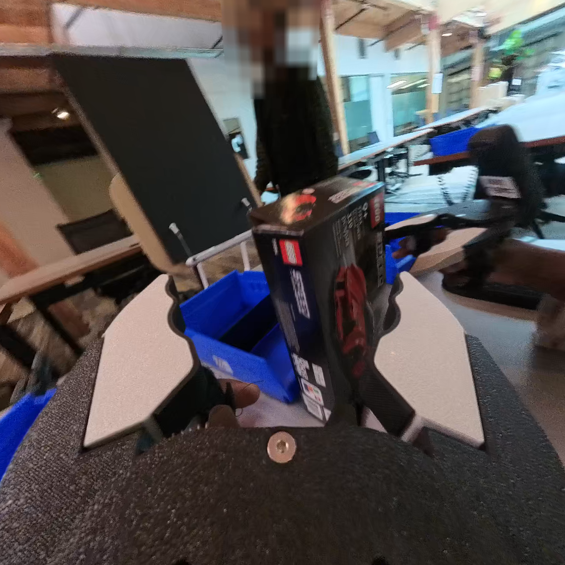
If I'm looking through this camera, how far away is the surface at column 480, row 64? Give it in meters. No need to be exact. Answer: Approx. 4.69 m
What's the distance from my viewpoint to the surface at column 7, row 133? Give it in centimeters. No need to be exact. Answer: Approx. 454 cm
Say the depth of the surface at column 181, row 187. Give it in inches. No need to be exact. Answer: Approx. 22 in
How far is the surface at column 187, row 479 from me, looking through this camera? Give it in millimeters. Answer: Approx. 45 mm
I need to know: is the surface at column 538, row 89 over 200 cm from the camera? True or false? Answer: True
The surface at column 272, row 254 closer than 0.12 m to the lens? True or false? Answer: False
